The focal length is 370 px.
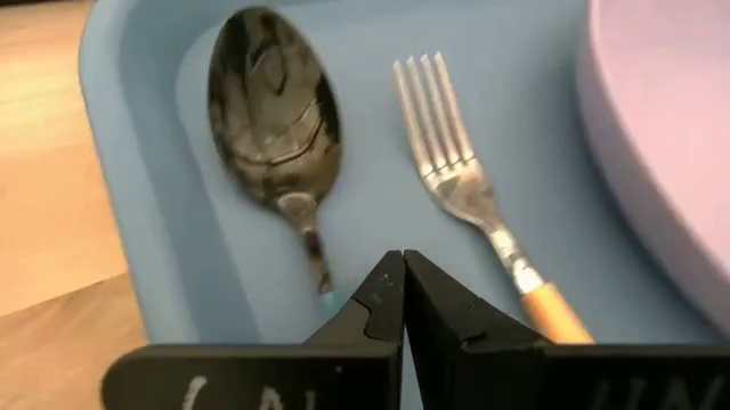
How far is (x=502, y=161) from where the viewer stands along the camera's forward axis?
0.15 metres

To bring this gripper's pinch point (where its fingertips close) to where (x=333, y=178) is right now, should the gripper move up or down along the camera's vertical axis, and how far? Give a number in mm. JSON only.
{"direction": "up", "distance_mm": 29}

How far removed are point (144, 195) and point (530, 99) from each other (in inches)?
6.10

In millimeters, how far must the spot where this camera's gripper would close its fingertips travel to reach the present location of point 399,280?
27

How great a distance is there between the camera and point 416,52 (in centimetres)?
16.3

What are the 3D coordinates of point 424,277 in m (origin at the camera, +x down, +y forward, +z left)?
(0.016, 0.085, -0.013)

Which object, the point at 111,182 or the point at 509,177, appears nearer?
the point at 111,182

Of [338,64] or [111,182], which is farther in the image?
[338,64]

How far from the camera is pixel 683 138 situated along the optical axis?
0.551 feet

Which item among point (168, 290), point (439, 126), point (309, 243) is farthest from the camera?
point (439, 126)

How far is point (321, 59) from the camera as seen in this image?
15.2 cm

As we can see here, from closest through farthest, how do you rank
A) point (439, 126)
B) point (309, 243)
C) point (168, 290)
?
point (168, 290) < point (309, 243) < point (439, 126)

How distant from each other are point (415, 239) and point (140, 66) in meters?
0.11

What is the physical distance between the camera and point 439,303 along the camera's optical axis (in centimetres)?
7.1

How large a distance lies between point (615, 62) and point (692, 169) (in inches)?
2.32

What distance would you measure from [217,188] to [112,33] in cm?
5.7

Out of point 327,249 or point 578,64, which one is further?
point 578,64

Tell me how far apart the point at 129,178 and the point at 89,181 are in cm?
3.0

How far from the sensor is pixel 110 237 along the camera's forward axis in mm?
109

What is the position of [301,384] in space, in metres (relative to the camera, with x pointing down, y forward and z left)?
(0.017, 0.035, 0.006)

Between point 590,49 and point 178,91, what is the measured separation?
5.99 inches

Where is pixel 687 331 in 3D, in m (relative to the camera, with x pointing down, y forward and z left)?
(0.044, 0.130, -0.114)

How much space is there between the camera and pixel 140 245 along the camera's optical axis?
0.298 feet

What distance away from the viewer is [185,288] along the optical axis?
0.09 meters

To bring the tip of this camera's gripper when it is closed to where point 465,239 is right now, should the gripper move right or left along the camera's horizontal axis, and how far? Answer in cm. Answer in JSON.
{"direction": "right", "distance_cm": 2.4}

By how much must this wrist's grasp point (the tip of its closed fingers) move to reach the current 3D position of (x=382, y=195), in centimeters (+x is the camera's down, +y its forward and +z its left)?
(-2.4, 2.3, 0.5)

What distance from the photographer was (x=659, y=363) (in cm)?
3.4
